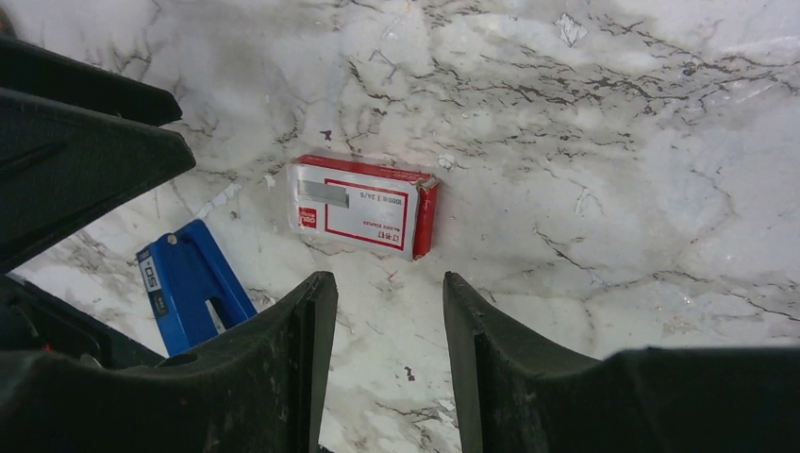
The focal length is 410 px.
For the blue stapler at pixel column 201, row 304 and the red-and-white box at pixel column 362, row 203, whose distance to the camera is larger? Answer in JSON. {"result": "blue stapler"}
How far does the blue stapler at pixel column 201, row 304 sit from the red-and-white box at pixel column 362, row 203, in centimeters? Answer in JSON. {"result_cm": 12.5}
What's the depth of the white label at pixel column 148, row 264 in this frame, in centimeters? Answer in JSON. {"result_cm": 23.2}
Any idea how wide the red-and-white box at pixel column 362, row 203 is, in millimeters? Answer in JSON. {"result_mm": 38}
